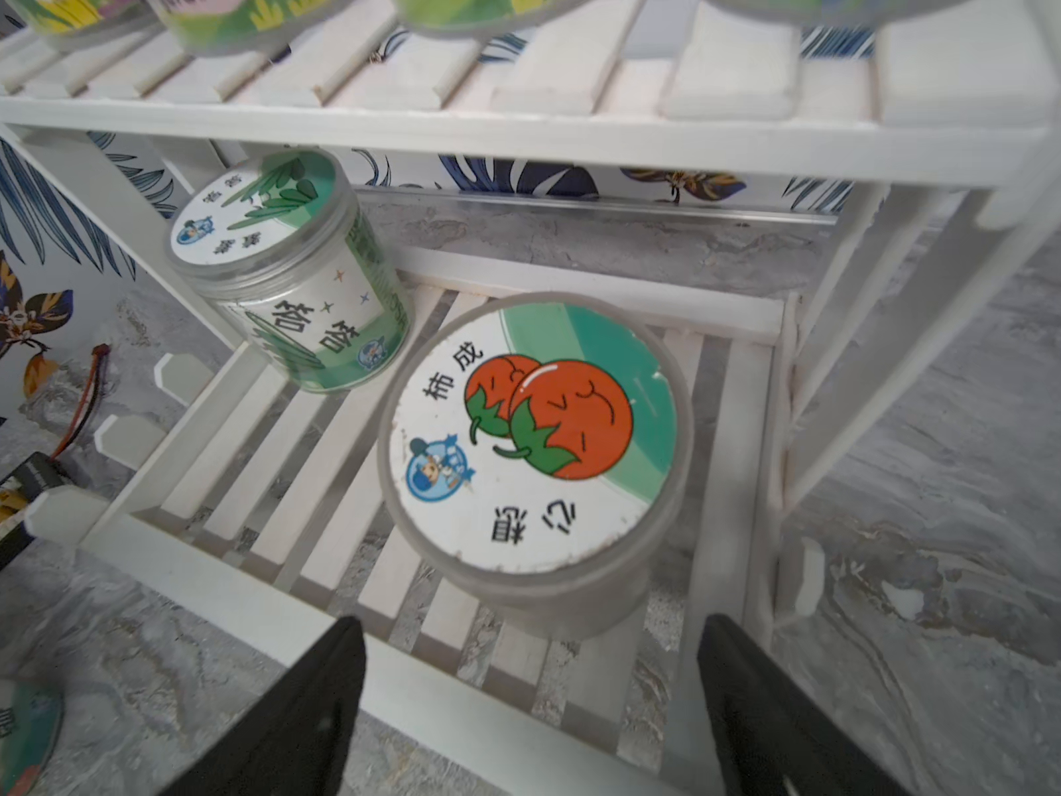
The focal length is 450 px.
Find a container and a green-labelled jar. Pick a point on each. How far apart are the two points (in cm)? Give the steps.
Container: at (536, 443), depth: about 11.6 cm
Green-labelled jar: at (213, 26), depth: about 11.2 cm
Offset across the image: about 12.7 cm
Depth offset = 11.6 - 11.2 = 0.4 cm
Distance = sqrt(offset across the image^2 + depth offset^2) = sqrt(12.7^2 + 0.4^2) = 12.7 cm
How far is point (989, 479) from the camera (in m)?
0.297
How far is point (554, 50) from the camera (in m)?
0.089
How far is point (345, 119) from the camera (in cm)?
9.9
